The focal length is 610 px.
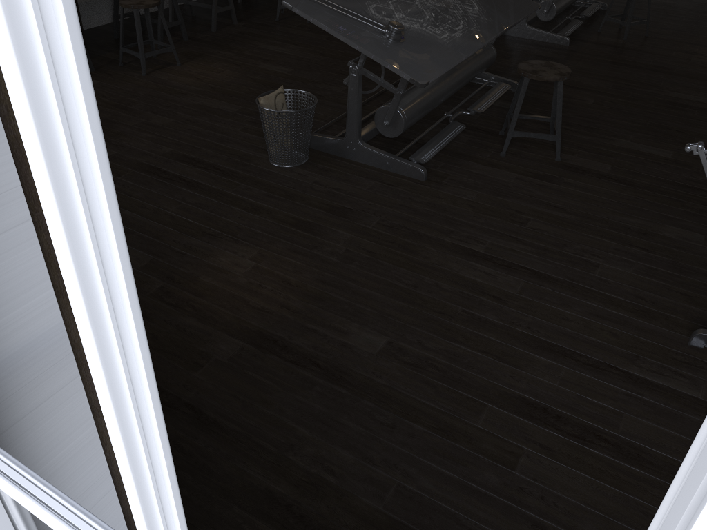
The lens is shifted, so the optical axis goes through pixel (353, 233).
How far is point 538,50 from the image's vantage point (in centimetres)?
572

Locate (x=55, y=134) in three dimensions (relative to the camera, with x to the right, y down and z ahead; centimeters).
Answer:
(-12, -4, 25)

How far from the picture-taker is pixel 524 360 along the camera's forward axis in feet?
7.68

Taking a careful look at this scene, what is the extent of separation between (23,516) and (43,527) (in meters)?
0.18

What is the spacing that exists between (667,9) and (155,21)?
5.83 meters

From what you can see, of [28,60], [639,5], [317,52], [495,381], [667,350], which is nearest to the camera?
[28,60]

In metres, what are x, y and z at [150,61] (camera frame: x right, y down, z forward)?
(-1.71, -1.44, 5.14)

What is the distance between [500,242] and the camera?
301 centimetres

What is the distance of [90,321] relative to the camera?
30 centimetres

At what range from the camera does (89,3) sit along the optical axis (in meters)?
5.81

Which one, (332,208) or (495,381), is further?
(332,208)

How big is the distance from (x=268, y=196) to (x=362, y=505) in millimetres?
1875

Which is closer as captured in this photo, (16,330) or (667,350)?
(16,330)

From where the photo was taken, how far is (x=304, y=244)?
295 cm

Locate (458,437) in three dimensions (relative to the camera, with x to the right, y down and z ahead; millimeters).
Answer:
(347, 681, 2031)

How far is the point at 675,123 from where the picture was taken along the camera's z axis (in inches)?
171

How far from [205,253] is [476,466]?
1.57 meters

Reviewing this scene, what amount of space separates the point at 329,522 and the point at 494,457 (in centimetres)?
57

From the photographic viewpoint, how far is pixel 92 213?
11.0 inches

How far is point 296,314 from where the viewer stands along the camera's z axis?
2.53m

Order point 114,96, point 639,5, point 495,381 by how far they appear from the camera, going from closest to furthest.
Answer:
point 495,381 < point 114,96 < point 639,5

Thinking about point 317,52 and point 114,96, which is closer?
point 114,96

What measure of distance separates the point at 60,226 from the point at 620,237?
10.4 ft
